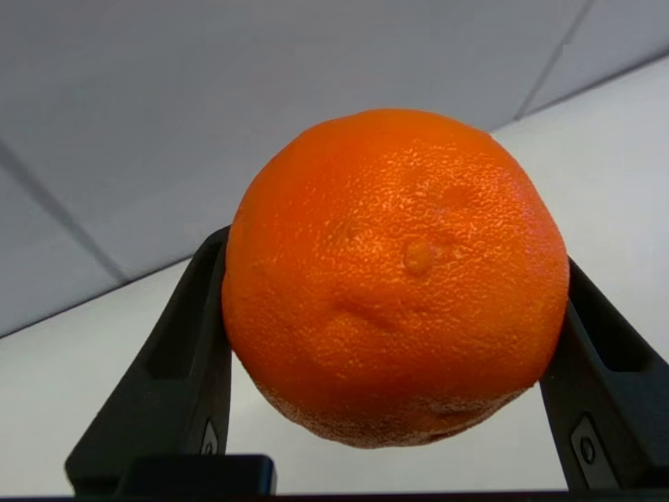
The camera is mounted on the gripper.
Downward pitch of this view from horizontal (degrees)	64 deg
